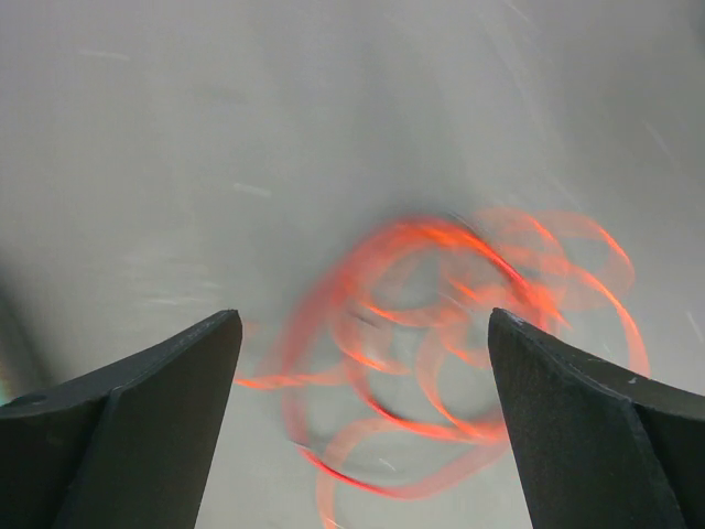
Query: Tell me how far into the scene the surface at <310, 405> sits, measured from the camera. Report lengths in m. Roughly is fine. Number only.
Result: 0.26
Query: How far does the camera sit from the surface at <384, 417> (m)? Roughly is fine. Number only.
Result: 0.26
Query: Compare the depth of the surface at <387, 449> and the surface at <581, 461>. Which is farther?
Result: surface at <387, 449>
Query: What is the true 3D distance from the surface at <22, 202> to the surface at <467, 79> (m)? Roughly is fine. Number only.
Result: 0.26
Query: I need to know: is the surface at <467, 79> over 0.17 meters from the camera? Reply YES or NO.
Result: YES
